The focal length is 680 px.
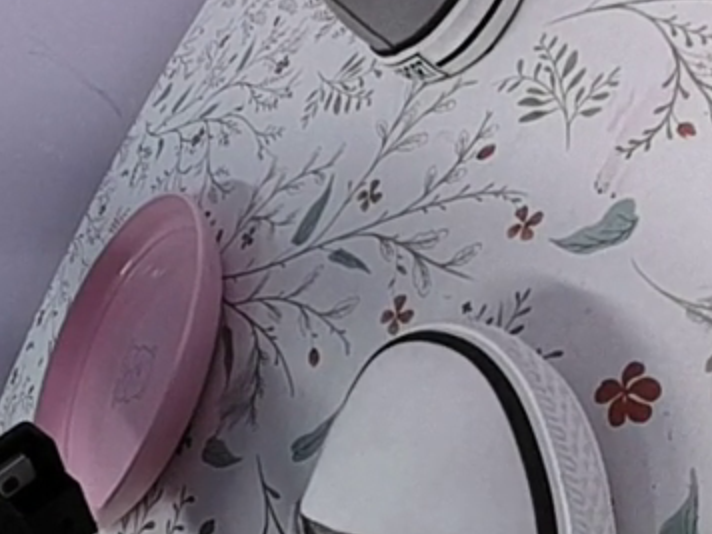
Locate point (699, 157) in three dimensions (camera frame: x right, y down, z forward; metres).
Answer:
(0.093, -0.032, 0.169)

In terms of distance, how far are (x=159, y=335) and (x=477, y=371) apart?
0.820 feet

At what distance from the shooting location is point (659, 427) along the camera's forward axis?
0.146m

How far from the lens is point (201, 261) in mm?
297

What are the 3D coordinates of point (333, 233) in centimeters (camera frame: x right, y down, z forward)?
(-0.9, -1.4, 28.3)

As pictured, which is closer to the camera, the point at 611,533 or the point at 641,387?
the point at 611,533

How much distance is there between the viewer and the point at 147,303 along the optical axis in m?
0.379

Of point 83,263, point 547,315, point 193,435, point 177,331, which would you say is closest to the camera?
point 547,315

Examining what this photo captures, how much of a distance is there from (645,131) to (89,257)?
47.1cm

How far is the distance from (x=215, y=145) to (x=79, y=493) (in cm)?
27.1

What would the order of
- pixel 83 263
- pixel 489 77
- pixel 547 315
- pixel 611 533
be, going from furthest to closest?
pixel 83 263
pixel 489 77
pixel 547 315
pixel 611 533

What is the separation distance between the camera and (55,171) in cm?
65.4

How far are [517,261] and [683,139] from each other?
0.203 feet

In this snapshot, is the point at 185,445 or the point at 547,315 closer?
the point at 547,315

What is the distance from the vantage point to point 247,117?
407 mm

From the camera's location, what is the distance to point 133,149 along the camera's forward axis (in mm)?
578

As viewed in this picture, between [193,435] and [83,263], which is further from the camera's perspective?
[83,263]

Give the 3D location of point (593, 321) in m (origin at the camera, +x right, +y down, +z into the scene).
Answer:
(0.063, 0.013, 0.173)

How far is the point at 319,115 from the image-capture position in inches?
13.34

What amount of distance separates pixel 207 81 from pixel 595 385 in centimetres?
41.7

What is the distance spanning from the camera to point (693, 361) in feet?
0.482

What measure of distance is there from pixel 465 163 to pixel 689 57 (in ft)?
0.286

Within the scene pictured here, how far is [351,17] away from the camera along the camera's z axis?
244 mm
